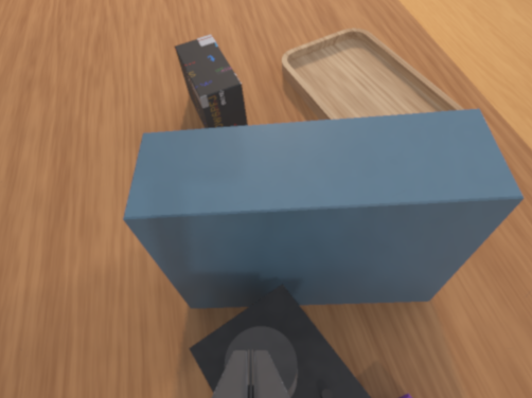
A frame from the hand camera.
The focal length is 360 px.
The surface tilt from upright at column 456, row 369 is 90°.
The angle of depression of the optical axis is 55°.
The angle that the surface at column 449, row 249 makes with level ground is 90°.
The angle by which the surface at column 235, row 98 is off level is 90°.
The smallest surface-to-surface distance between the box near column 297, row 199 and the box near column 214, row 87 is 111 millimetres.
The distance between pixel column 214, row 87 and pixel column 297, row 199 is 197 millimetres.
